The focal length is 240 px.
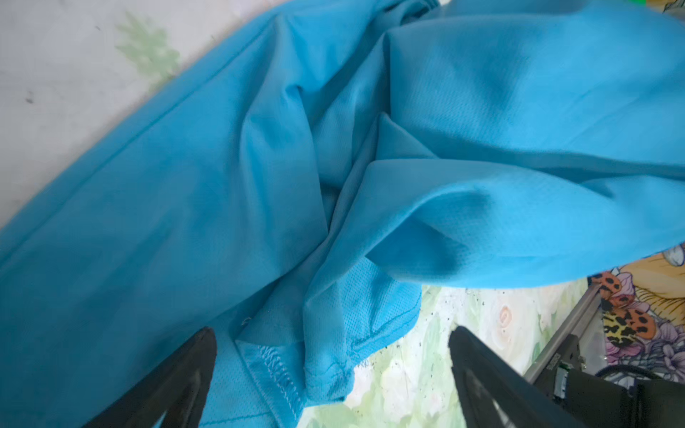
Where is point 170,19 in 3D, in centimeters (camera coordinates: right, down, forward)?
(-7.8, -8.3, 11.4)

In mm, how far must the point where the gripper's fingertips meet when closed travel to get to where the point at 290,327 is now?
33

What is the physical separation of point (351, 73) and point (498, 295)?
0.28 meters

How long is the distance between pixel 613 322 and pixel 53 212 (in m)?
0.84

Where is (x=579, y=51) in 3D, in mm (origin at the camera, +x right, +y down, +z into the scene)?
(105, -61, 102)

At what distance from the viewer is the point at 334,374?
0.406 feet

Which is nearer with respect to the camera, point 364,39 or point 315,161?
point 315,161

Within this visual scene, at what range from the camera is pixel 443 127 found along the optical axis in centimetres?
11.6

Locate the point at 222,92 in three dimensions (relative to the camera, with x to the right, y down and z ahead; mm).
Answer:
(-54, -52, 117)

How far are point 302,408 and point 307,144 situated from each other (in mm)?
130

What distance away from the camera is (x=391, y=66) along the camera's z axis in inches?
5.35

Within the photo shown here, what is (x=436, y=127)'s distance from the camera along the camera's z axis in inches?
4.60

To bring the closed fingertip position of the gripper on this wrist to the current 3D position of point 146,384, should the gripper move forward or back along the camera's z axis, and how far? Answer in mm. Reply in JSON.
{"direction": "back", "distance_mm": 27}

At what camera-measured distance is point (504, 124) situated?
0.11 metres

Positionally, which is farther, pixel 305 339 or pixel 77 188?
pixel 305 339

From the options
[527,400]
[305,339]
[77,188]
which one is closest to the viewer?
[527,400]

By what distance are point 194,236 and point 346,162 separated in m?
0.08

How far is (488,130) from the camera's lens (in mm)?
110

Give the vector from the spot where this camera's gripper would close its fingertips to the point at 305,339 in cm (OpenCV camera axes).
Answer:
(-1.3, 1.0, 2.4)

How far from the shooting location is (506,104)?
106 millimetres

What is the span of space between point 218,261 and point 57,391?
0.06m

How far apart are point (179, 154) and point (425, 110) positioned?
117 mm

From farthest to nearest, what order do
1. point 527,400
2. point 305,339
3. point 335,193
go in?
point 335,193 > point 305,339 > point 527,400

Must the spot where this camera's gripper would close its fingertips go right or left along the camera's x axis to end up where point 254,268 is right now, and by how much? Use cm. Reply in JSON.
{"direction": "left", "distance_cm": 3.6}

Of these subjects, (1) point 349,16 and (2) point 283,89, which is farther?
(1) point 349,16

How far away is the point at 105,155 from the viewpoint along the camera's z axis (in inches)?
3.76

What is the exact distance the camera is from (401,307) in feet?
0.51
